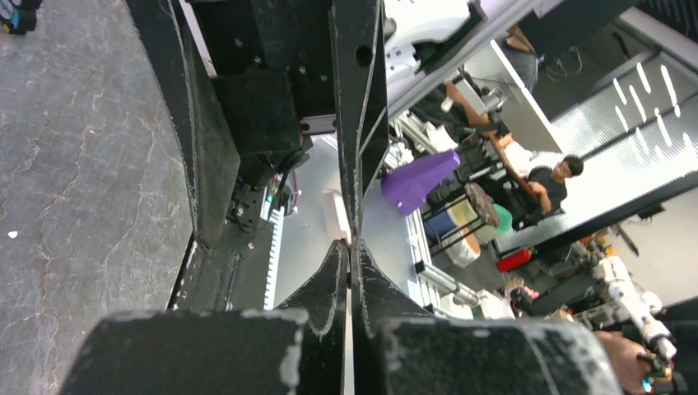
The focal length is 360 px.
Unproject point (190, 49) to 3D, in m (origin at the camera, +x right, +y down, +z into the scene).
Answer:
(-0.073, -0.066, 0.157)

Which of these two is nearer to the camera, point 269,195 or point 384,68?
point 384,68

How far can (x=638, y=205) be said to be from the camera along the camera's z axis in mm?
3351

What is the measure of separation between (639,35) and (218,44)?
4809 millimetres

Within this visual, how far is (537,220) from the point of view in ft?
11.606

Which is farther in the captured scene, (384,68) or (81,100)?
(81,100)

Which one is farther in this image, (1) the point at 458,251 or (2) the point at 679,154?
(2) the point at 679,154

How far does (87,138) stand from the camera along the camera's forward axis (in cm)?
42.1

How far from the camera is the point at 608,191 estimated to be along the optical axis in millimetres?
3514

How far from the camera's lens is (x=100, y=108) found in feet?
1.497

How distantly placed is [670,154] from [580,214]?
36.27 inches

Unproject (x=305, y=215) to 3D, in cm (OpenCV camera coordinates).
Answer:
(-8.9, 3.2, 65.0)

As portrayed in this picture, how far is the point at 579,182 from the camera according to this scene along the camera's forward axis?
3.661m

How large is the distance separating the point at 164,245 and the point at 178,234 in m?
0.025

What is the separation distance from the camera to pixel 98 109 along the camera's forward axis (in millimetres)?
453

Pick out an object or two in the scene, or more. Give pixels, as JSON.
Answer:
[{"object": "thin white plastic plate", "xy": [347, 354]}]

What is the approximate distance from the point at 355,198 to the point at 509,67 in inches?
35.26

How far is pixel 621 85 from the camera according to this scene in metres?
3.623
